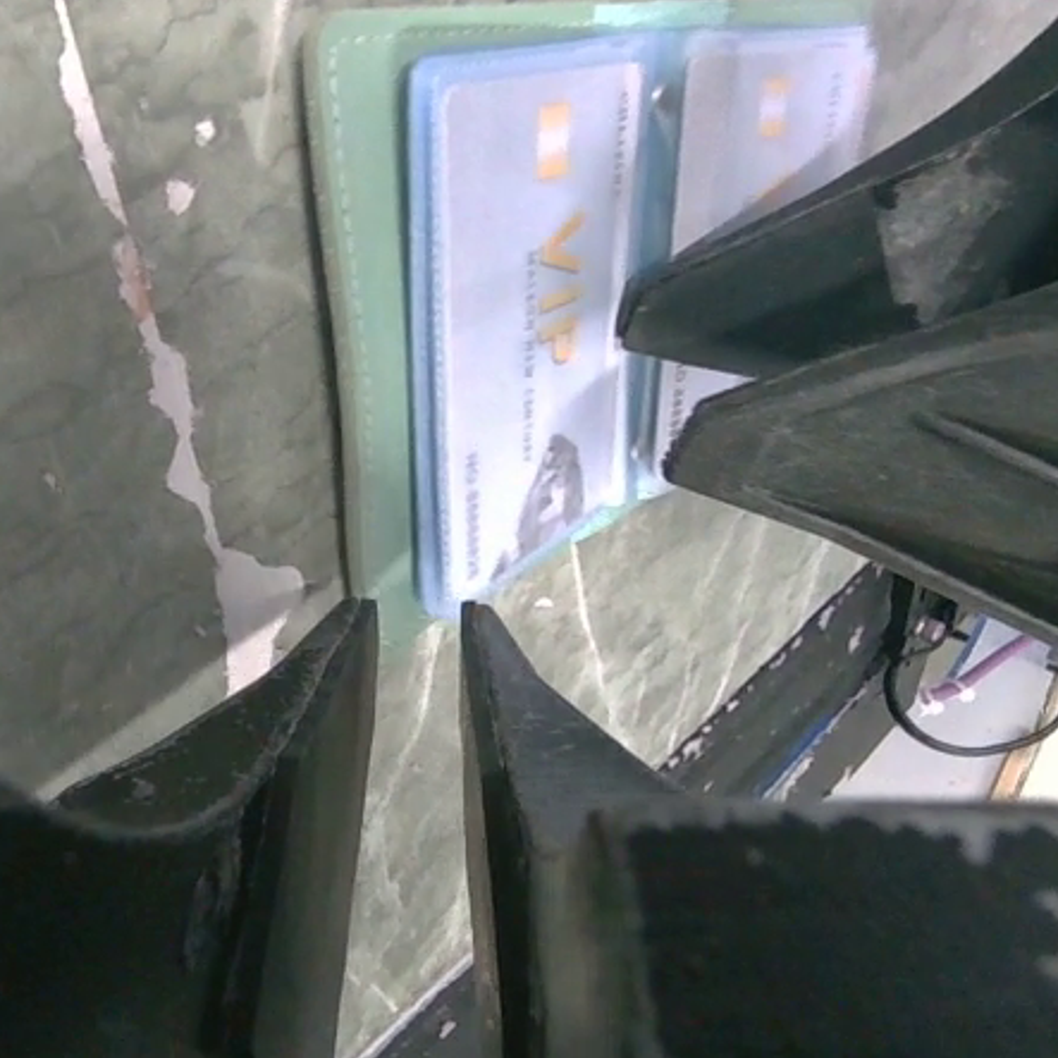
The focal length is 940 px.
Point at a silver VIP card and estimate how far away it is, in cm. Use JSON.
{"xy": [533, 127], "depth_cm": 14.4}
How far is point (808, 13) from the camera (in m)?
0.20
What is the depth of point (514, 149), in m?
0.14
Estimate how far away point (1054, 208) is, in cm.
16.7
